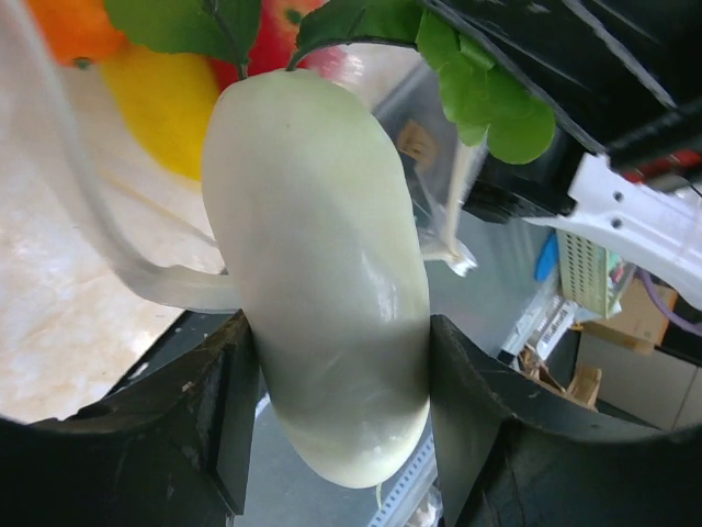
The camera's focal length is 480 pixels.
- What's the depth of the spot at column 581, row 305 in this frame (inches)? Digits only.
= 34.4
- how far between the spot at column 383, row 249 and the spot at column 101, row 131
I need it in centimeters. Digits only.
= 20.5
